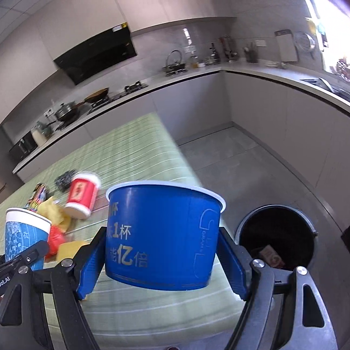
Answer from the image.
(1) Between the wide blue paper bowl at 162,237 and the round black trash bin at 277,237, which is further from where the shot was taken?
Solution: Of the round black trash bin at 277,237 and the wide blue paper bowl at 162,237, the camera is farther from the round black trash bin.
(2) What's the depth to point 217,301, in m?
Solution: In this image, the depth of point 217,301 is roughly 0.125 m.
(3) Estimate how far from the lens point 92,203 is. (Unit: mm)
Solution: Relative to the camera, point 92,203 sits at a depth of 301 mm.
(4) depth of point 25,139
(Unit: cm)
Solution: The range from the camera to point 25,139 is 152.1 cm.
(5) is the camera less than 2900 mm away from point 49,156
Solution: yes
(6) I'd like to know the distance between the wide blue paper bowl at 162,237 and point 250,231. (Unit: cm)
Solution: Going straight from the wide blue paper bowl at 162,237 to point 250,231 covers 44.5 cm.
